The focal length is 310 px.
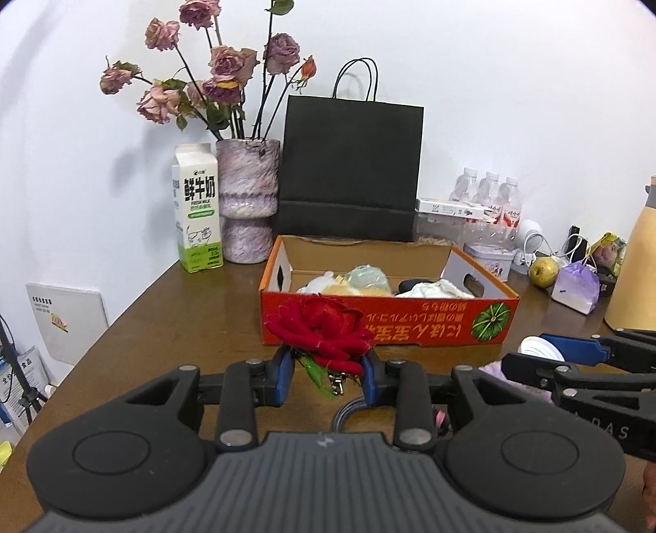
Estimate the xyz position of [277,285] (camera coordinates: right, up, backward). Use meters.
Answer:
(-0.066, -0.017, -0.408)

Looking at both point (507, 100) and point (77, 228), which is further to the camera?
point (77, 228)

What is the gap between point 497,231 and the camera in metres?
0.640

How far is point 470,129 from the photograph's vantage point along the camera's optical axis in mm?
603

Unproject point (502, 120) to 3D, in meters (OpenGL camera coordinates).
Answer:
(0.430, 0.374, -0.590)

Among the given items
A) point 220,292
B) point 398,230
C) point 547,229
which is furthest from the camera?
point 547,229

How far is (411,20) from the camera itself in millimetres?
502

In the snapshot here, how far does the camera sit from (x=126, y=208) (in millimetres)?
648

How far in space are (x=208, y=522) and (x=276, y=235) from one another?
1.867 ft

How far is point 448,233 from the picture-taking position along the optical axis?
0.586m

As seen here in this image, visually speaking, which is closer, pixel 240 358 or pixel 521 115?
pixel 240 358

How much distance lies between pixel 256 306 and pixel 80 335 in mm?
821

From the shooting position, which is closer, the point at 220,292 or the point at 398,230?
the point at 220,292

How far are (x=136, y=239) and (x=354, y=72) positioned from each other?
66.2 cm

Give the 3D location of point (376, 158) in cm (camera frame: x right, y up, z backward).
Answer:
(9.2, 20.9, -52.5)

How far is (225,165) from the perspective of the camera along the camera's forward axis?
51.0 cm

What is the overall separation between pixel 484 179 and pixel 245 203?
1.779 ft

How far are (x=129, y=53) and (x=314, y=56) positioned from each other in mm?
476

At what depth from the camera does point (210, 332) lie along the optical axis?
0.365 m

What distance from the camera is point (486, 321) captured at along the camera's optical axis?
352mm

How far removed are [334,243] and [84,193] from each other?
0.700 m

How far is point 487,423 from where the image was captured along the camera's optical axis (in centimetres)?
5.9

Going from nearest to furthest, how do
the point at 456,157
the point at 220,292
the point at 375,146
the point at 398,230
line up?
1. the point at 220,292
2. the point at 375,146
3. the point at 398,230
4. the point at 456,157
